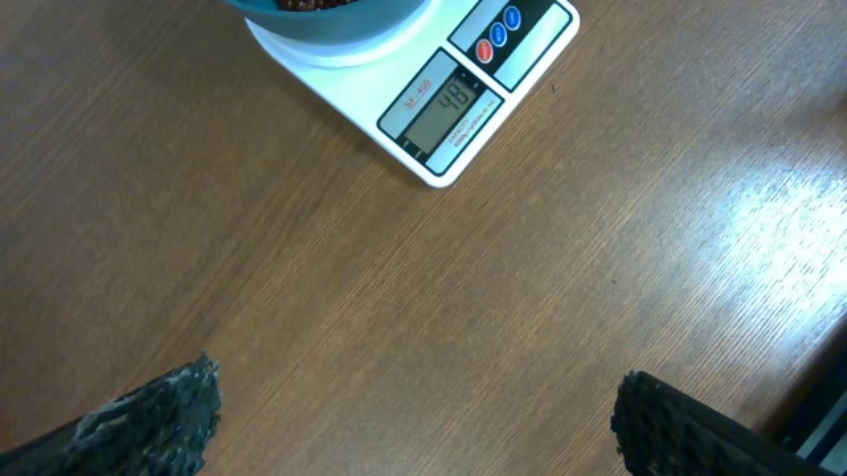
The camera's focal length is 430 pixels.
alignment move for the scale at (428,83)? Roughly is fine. Depth aside, aligning with the scale needs a move of 0cm to the right and 4cm up.
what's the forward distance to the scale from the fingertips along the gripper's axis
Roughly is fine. Projected onto the approach axis, the distance from the fingertips to the scale comes to 23cm.
